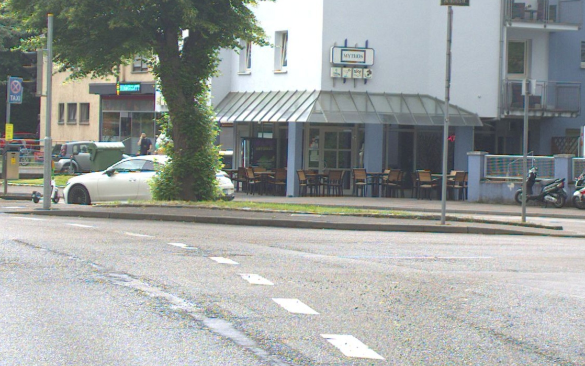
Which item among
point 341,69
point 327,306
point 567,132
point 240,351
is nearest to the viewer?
point 240,351

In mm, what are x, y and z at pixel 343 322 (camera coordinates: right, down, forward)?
(422, 1146, 14799)

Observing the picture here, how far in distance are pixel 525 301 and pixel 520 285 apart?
7.40 feet

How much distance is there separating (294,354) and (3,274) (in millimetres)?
7437

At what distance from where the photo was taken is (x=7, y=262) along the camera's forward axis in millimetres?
20553

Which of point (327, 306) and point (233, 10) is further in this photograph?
point (233, 10)

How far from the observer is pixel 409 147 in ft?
216

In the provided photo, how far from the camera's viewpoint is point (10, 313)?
14950 millimetres

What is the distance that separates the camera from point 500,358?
501 inches

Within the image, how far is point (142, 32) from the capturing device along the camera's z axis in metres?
38.5

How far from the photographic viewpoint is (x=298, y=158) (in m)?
63.6

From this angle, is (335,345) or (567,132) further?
(567,132)

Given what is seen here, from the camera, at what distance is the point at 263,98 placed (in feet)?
199

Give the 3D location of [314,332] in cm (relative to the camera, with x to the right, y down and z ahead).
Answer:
(17, 116, 1404)

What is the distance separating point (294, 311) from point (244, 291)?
2.09 meters

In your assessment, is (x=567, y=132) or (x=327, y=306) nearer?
(x=327, y=306)

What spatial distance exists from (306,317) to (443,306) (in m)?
2.02

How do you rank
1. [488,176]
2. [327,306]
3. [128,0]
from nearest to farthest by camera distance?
[327,306] < [128,0] < [488,176]

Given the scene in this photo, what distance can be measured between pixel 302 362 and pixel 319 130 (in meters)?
49.7

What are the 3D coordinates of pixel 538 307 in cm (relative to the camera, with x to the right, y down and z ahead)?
(234, 118, 1710)

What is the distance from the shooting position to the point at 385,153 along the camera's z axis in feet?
188

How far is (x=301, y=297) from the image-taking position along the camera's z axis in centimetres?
1710

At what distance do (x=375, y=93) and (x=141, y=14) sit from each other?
67.9ft
